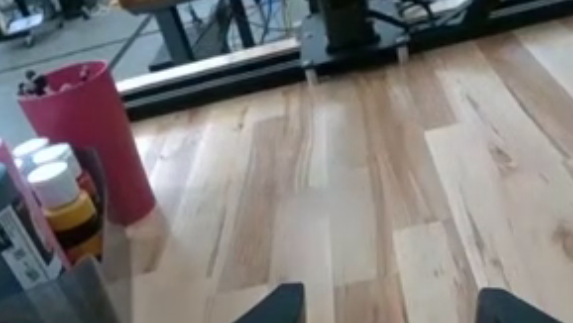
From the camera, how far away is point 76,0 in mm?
5423

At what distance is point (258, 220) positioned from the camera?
0.515 metres

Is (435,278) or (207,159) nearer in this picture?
(435,278)

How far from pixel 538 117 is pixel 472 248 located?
7.30 inches

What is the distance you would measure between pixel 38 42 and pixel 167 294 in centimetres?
522.9

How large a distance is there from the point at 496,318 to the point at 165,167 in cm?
59.4

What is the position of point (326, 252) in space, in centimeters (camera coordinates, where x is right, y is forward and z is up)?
(2.9, 45.2, -6.5)

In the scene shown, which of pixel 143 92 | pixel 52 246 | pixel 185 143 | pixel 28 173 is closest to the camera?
pixel 52 246

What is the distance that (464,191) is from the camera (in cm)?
46.9

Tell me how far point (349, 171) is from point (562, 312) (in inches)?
9.56

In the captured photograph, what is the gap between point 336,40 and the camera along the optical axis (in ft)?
2.495

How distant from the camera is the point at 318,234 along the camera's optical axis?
18.62 inches

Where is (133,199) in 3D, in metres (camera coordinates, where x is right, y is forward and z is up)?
(-0.131, 0.566, -0.034)

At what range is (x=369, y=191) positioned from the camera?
0.508 m

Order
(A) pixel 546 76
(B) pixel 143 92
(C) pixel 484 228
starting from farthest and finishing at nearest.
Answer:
(B) pixel 143 92, (A) pixel 546 76, (C) pixel 484 228

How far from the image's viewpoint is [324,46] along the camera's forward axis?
0.782m

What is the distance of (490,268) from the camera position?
1.266 ft

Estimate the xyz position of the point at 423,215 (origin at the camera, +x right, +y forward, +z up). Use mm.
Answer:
(99, 458, -39)

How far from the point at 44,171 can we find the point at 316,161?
235 mm

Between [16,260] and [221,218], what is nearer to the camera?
[16,260]

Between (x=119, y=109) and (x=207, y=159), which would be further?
(x=207, y=159)

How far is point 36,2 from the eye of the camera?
17.968ft

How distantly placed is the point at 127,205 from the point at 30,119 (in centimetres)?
10.3
